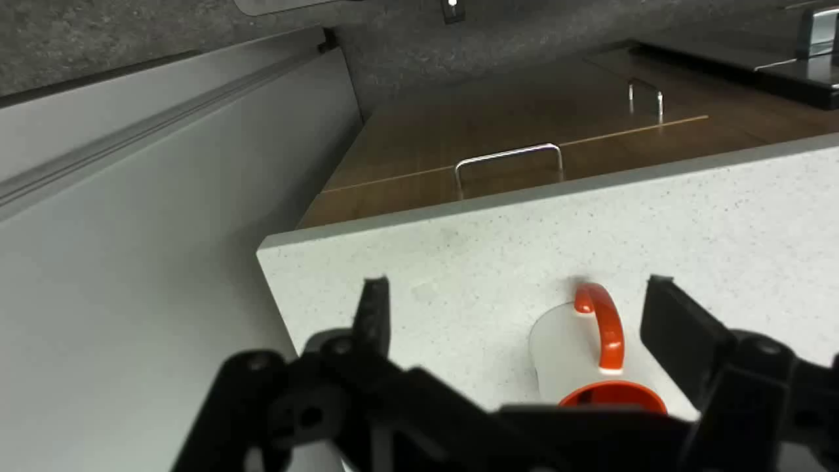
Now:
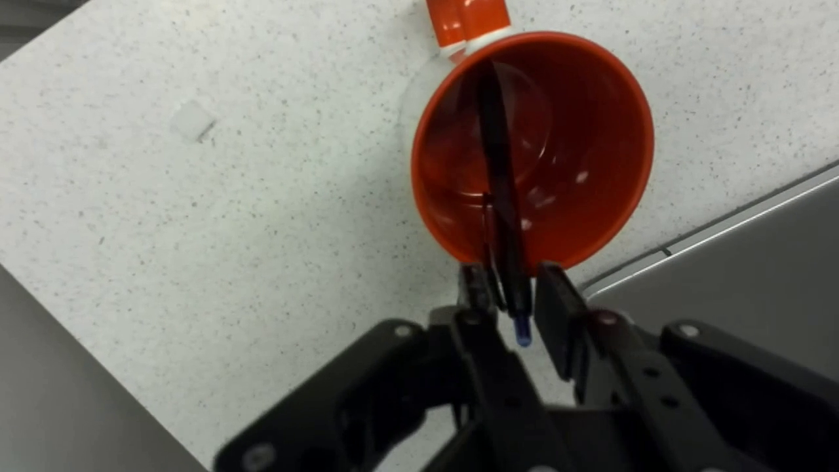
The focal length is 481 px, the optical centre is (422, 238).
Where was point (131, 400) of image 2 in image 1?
hidden
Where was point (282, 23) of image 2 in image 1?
[495, 264]
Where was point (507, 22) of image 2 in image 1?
[620, 367]
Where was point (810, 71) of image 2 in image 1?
hidden
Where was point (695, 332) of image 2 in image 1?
on the gripper
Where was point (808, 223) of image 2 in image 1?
hidden
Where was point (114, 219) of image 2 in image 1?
hidden
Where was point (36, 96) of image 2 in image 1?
[348, 256]
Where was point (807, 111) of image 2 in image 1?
hidden
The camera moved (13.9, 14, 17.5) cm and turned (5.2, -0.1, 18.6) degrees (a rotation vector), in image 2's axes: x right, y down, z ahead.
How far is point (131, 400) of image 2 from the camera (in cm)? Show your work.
Same point in image 1: hidden, so can't triangulate
Estimated depth ≈ 37.0 cm
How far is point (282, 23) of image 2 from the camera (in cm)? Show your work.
Same point in image 1: (495, 264)
Lens distortion: small
Corrected for the turn = (495, 264) rotated by (-5.2, 0.1, -18.6) degrees = (508, 282)
Shift in y = 282 - 23 = 259 px
Pixels from centre = 282 - 238 = 44 px
Depth = (focal length × move down - pixels from centre × move ahead) / shift = (481 × 14 - 44 × 17.5) / 259 = (6734 - 770) / 259 = 5964 / 259 = 23.0 cm
